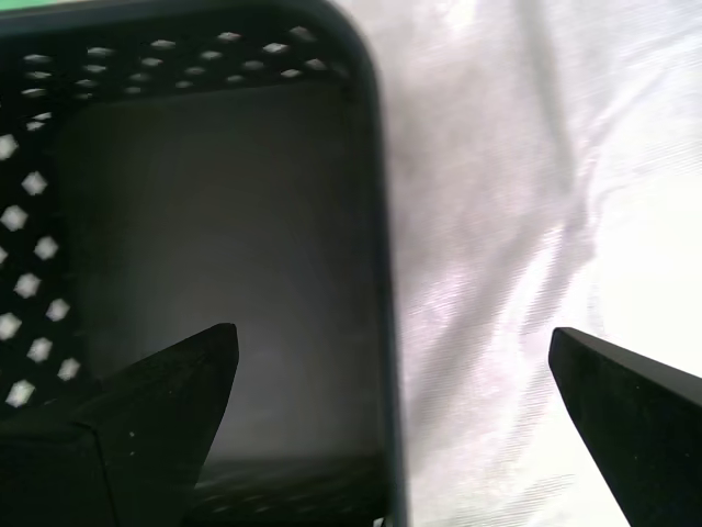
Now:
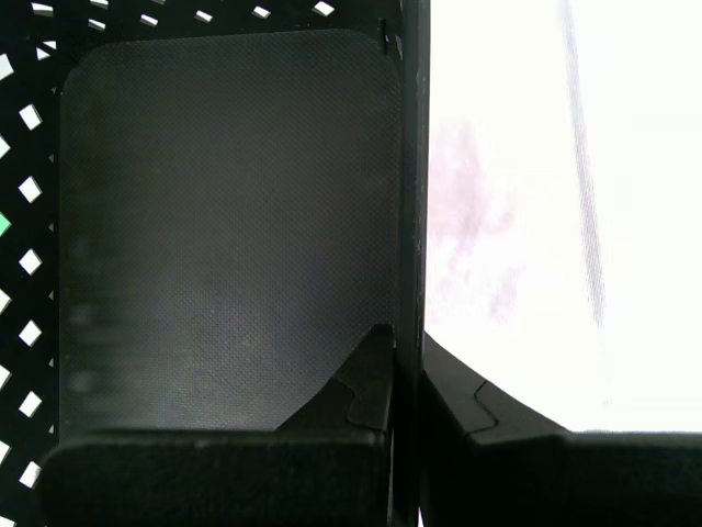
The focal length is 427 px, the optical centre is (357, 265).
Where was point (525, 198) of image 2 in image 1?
out of view
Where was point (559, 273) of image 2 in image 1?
[470, 44]
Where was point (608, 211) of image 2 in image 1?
out of view
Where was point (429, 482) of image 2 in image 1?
on the gripper
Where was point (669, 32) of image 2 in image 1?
out of view
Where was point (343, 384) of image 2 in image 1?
on the gripper
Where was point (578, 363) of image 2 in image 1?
[523, 190]
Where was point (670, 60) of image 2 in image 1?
out of view
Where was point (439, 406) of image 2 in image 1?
on the gripper
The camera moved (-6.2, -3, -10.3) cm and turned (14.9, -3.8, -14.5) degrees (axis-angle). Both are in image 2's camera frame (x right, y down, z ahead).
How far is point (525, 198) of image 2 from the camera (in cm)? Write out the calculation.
Same point in image 1: out of view, so can't triangulate
Estimated depth ≈ 26.9 cm
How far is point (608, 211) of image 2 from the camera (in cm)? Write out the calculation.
Same point in image 1: out of view, so can't triangulate
Estimated depth ≈ 26.1 cm
